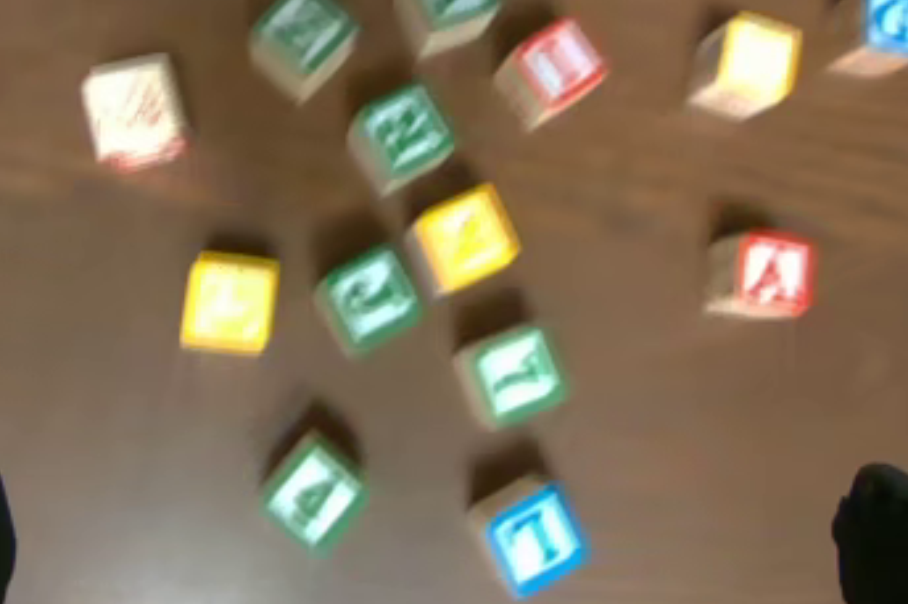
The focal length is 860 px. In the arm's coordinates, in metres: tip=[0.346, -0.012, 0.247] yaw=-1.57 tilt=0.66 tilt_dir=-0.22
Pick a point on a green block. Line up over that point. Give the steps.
Green block: pixel (315, 489)
Where the gripper would land: (305, 414)
Offset right in the picture ≈ 0.003 m
Offset up in the picture ≈ -0.024 m
Picture right, in the arm's axes = (cos(yaw), sin(yaw)) = (cos(-1.57), sin(-1.57)) = (0.001, -1.000)
Picture up, in the arm's axes = (-sin(yaw), cos(yaw)) = (1.000, 0.001)
Move = offset right × picture right + offset up × picture up = 0.003 × (0.001, -1.000) + (-0.024) × (1.000, 0.001) = (-0.024, -0.003) m
Target = tip + move = (0.346, -0.012) + (-0.024, -0.003) = (0.322, -0.015) m
Length of the move = √((-0.024)² + (-0.003)²) = 0.024 m
Lined up before moving (within 0.02 m)? 0.024 ≥ 0.02, so no
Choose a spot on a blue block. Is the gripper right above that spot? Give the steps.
Blue block: pixel (537, 544)
Where the gripper would land: (305, 414)
Offset right in the picture ≈ 0.085 m
Offset up in the picture ≈ -0.044 m
Picture right, in the arm's axes = (cos(yaw), sin(yaw)) = (cos(-1.57), sin(-1.57)) = (0.001, -1.000)
Picture up, in the arm's axes = (-sin(yaw), cos(yaw)) = (1.000, 0.001)
Move = offset right × picture right + offset up × picture up = 0.085 × (0.001, -1.000) + (-0.044) × (1.000, 0.001) = (-0.044, -0.085) m
Target = tip + move = (0.346, -0.012) + (-0.044, -0.085) = (0.302, -0.097) m
Length of the move = √((-0.044)² + (-0.085)²) = 0.096 m
Lined up (within 0.02 m)? 0.096 ≥ 0.02, so no
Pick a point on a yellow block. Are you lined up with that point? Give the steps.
Yellow block: pixel (468, 241)
Where the gripper would land: (305, 414)
Offset right in the picture ≈ 0.058 m
Offset up in the picture ≈ 0.067 m
Picture right, in the arm's axes = (cos(yaw), sin(yaw)) = (cos(-1.57), sin(-1.57)) = (0.001, -1.000)
Picture up, in the arm's axes = (-sin(yaw), cos(yaw)) = (1.000, 0.001)
Move = offset right × picture right + offset up × picture up = 0.058 × (0.001, -1.000) + 0.067 × (1.000, 0.001) = (0.067, -0.058) m
Target = tip + move = (0.346, -0.012) + (0.067, -0.058) = (0.413, -0.070) m
Length of the move = √(0.067² + (-0.058)²) = 0.089 m
Lined up (within 0.02 m)? 0.089 ≥ 0.02, so no
